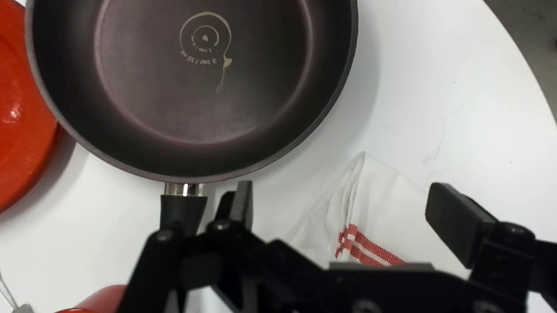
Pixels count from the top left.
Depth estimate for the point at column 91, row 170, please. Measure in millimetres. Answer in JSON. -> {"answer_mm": 346}
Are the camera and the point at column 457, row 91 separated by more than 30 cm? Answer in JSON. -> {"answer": true}
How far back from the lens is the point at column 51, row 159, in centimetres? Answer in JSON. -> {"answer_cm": 32.0}
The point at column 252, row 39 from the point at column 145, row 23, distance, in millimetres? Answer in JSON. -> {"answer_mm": 119}
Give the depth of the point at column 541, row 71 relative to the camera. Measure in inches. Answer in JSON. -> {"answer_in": 47.3}
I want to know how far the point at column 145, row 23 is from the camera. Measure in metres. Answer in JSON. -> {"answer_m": 0.354}
